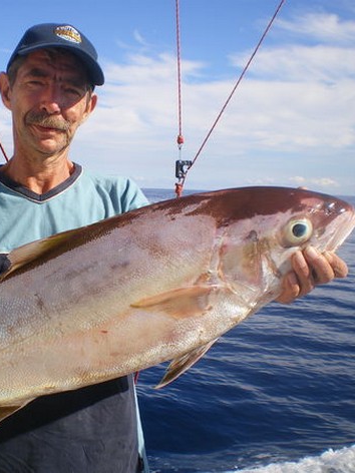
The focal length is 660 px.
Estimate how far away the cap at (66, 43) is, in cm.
119.5
